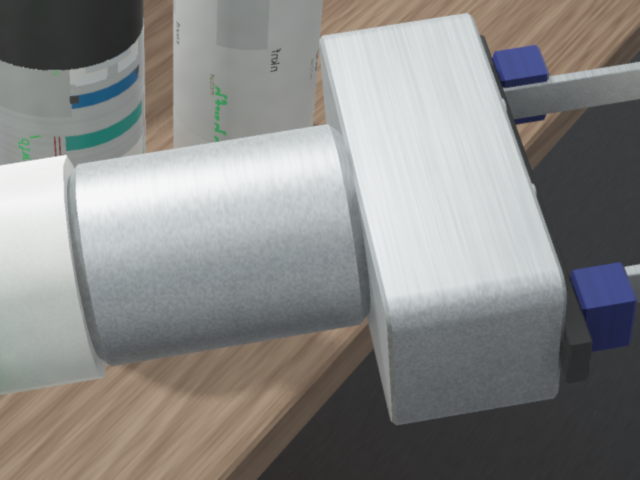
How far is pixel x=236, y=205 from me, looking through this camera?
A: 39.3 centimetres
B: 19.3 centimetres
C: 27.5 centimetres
A
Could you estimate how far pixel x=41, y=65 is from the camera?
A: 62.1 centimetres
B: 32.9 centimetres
A
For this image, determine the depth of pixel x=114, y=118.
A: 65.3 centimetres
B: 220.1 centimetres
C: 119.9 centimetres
A
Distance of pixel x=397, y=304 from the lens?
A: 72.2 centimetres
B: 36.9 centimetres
B
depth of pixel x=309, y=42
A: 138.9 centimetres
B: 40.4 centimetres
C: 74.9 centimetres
C
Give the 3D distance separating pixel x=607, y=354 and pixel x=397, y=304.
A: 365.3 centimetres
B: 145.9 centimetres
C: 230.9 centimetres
B
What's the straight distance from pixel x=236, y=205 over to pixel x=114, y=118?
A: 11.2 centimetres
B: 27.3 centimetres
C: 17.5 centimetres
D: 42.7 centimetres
B
